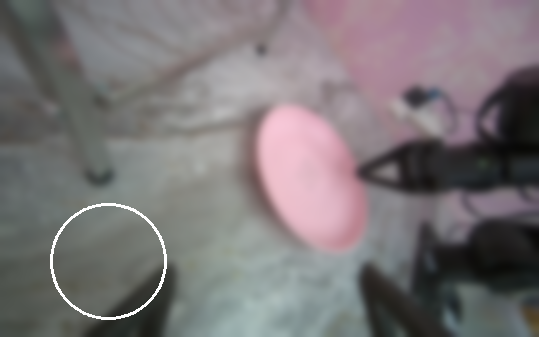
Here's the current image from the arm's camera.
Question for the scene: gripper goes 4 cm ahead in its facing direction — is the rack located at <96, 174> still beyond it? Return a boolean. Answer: True
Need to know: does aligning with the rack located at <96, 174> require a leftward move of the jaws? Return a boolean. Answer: True
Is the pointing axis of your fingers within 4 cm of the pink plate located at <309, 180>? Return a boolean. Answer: False
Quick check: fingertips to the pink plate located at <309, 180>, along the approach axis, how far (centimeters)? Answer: 17.6 cm
